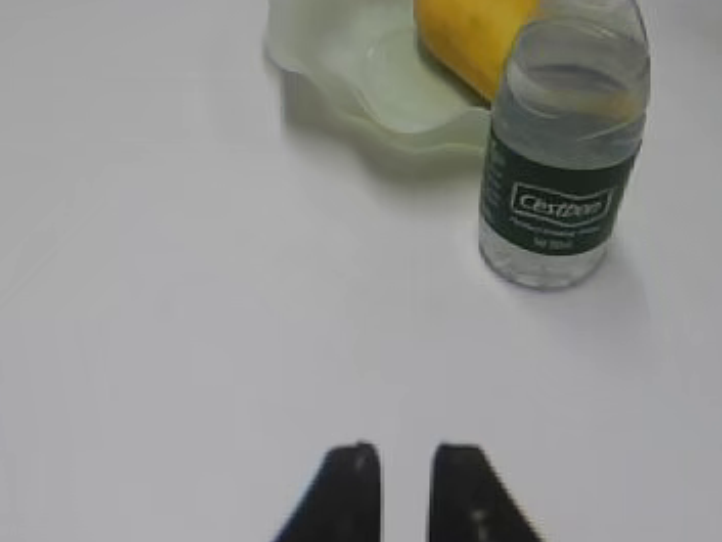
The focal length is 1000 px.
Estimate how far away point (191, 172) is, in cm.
50.8
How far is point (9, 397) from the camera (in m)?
0.413
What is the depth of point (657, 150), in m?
0.534
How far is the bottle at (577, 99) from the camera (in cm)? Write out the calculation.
Physical size ≈ 5.7 cm
Endpoints: (500, 89), (644, 108)
Apparent size = √((644 − 500)² + (108 − 89)²) = 145 px
Distance = focal length × physical size / apparent size = 1000 × 5.7 / 145 = 39.3 cm
